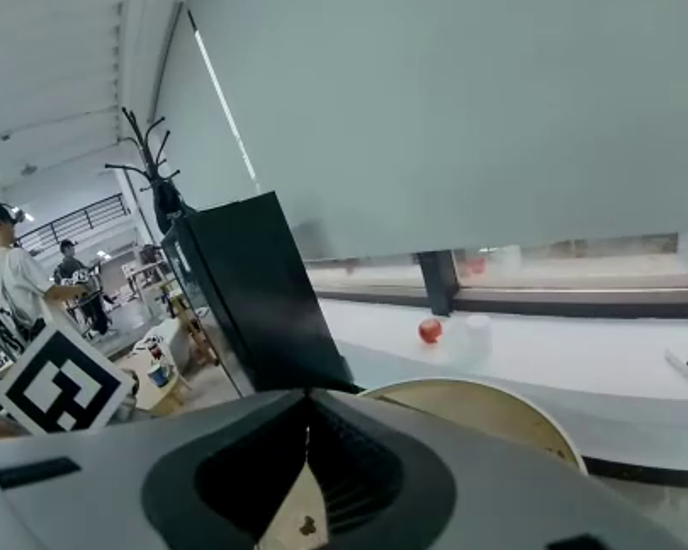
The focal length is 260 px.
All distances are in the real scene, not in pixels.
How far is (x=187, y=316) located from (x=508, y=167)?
2559 millimetres

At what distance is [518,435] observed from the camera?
461 mm

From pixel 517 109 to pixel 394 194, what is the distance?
1.406 ft

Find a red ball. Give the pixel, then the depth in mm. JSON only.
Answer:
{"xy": [428, 331], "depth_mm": 836}

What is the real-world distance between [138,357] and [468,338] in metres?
1.821

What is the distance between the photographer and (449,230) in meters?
0.750

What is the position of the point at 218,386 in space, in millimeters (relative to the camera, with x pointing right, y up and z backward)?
(-918, -841, -1694)

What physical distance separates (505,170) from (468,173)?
0.099 metres

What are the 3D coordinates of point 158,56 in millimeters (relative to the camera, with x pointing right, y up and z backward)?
(-1459, 1791, -1367)

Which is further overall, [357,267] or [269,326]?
[357,267]

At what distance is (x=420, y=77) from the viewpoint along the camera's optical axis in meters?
0.579

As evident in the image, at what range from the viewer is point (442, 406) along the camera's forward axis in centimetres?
62.0

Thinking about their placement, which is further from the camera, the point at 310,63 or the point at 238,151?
the point at 238,151

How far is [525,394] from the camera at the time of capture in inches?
21.82

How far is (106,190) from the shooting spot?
14.919 ft

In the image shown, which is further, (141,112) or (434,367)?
(141,112)

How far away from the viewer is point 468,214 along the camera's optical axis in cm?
69.0

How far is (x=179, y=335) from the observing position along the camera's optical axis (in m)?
1.986
